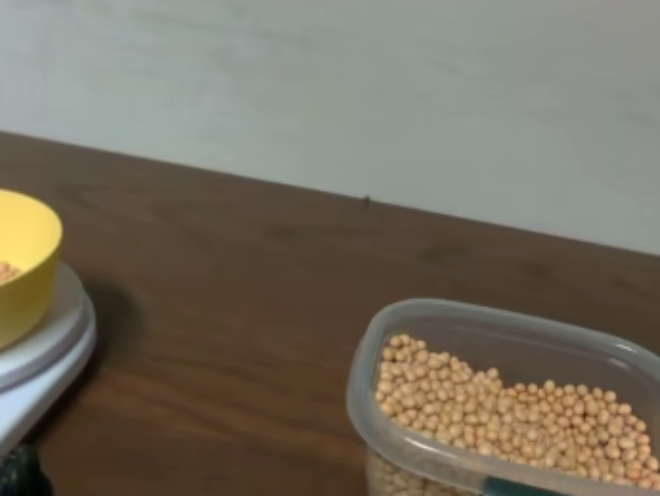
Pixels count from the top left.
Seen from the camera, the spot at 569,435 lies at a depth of 11.8 inches.
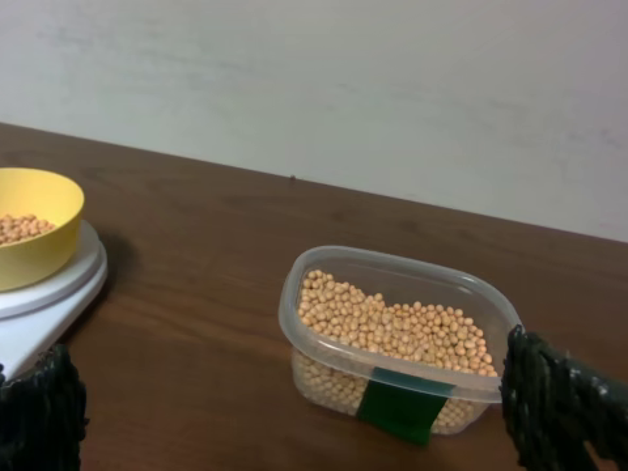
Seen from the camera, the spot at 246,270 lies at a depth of 16.3 inches.
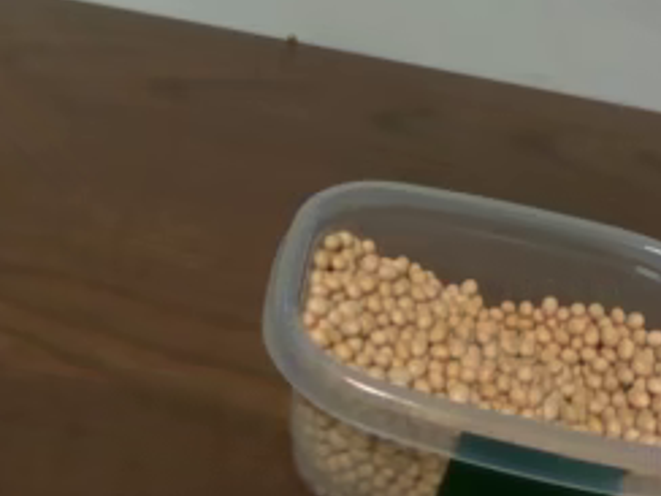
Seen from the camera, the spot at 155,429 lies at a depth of 12.5 inches.
